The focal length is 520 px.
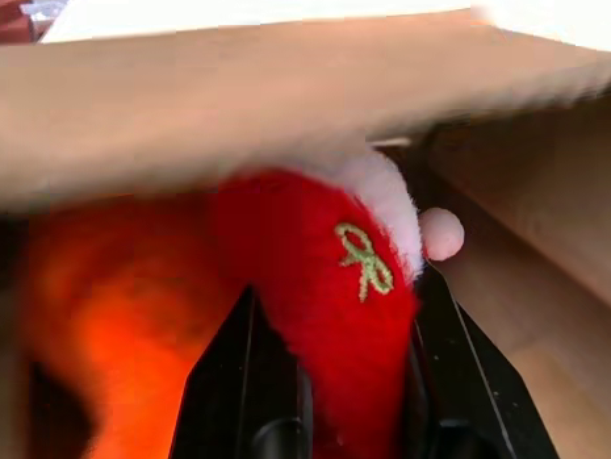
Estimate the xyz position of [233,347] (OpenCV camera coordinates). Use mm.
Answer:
(-9, 15, 65)

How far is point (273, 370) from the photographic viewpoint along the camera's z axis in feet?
0.200

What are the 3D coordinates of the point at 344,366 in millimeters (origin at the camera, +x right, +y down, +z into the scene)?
(5, 17, 64)

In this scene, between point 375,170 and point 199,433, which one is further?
point 375,170

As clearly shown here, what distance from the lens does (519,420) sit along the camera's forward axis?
0.060 metres

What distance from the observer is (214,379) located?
6.1 cm

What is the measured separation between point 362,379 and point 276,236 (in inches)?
0.88

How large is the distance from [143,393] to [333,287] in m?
0.060

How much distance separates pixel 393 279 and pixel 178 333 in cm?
5.5

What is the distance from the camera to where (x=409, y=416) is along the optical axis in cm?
6.3

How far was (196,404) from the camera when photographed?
0.194 ft

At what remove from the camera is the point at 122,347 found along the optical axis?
0.108 m

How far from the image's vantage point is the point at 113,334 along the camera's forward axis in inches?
4.33

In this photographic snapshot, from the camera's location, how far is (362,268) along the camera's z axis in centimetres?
6.7

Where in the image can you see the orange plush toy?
[107,376]

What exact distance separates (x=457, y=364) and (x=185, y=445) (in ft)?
0.110
